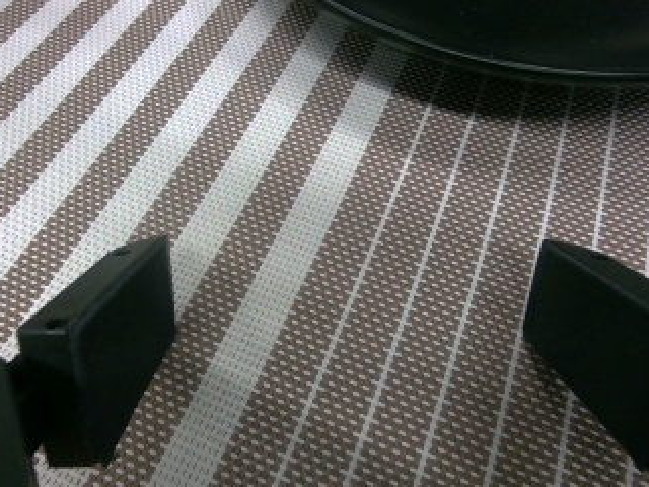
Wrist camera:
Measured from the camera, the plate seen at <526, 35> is 5.2 in away.
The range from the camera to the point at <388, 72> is 5.4 in.
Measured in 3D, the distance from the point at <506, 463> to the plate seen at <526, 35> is 4.6 in.
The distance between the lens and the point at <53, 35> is 5.6 in.
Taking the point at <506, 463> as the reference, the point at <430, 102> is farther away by 1.7 in.
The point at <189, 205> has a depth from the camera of 4.5 in.
